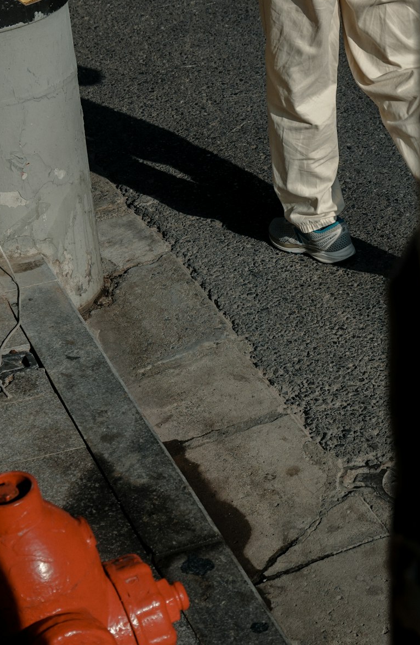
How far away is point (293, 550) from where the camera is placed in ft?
8.87

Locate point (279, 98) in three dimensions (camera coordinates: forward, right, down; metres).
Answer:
(3.79, 0.30, -0.95)

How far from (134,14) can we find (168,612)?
6094 millimetres

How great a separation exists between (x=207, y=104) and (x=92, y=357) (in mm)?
2892

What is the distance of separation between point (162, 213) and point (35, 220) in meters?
1.17

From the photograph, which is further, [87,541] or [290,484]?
[290,484]

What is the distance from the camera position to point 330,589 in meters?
2.56

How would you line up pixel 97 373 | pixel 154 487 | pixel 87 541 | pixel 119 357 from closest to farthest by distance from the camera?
pixel 87 541
pixel 154 487
pixel 97 373
pixel 119 357

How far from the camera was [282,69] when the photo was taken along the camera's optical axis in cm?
370

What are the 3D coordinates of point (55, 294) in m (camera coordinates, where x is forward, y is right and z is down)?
(3.45, -0.60, -0.11)

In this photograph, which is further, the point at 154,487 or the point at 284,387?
the point at 284,387

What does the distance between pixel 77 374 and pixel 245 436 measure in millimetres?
635

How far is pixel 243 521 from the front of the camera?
2816mm

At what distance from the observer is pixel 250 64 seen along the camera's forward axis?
19.8 ft

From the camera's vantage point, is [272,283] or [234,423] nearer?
[234,423]

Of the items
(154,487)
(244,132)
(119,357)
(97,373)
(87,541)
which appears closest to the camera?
(87,541)

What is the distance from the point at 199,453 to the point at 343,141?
2.59 metres

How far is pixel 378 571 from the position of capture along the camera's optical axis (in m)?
2.60

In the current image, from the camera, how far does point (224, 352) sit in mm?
3591

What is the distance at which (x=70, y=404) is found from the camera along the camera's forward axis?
114 inches

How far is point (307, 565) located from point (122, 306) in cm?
164

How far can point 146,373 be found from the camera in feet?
11.5

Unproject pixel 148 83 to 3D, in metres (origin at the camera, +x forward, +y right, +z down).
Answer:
(5.90, -0.41, -1.58)
